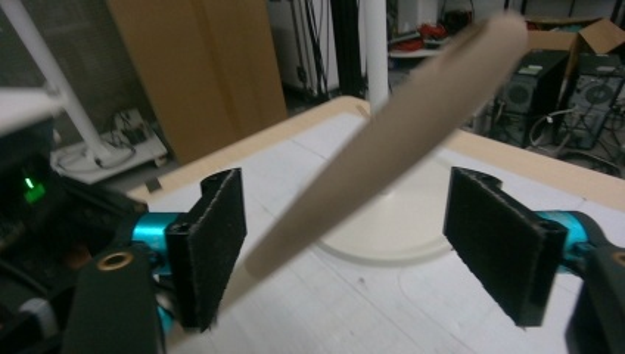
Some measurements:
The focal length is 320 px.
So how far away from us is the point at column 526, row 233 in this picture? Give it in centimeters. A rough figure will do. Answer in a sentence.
The estimated depth of the point at column 526, row 233 from the camera is 8 cm.
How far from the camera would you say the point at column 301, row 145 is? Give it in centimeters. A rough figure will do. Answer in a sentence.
Measured from the camera, the point at column 301, row 145 is 53 cm away.
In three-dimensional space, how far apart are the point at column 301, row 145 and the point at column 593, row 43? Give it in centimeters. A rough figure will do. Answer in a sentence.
The Euclidean distance from the point at column 301, row 145 to the point at column 593, row 43 measures 229 cm.
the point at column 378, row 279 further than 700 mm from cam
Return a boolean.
False
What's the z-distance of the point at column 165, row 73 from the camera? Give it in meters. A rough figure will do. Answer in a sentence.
The point at column 165, row 73 sits 1.62 m from the camera.
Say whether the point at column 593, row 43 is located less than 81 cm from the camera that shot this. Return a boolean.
False
